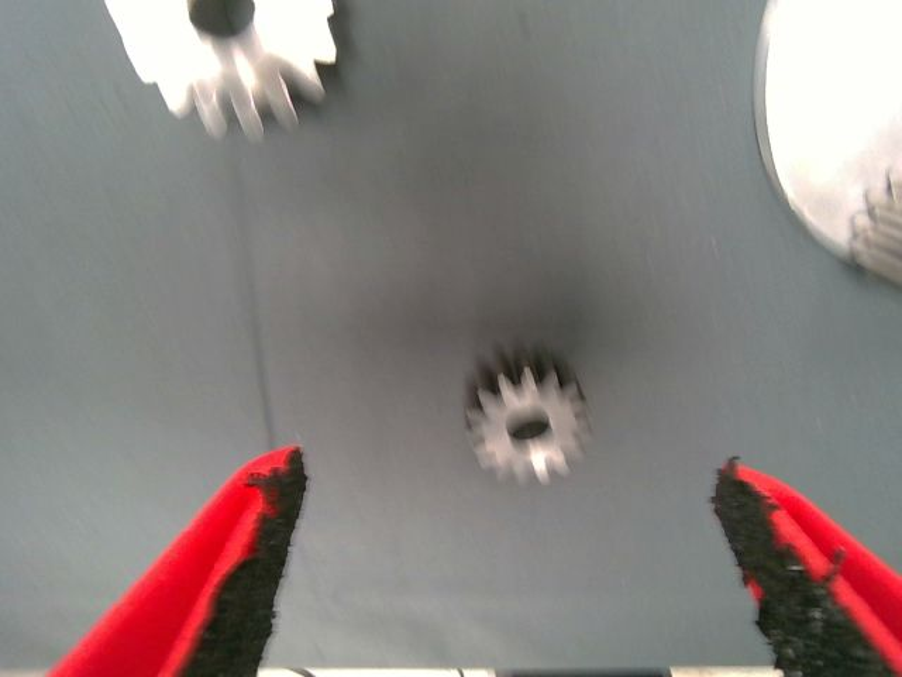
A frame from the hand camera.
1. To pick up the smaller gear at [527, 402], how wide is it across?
0.045 m
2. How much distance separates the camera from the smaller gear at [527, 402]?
0.212 m
